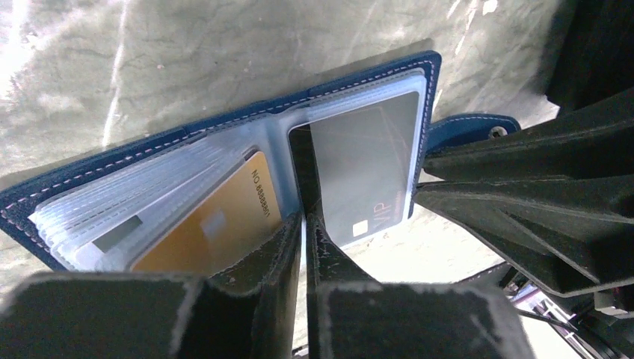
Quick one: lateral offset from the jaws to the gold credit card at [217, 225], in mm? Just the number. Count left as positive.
+34
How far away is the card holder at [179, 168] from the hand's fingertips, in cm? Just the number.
6
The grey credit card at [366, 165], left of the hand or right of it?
right
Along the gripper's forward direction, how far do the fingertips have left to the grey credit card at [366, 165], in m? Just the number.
0.02
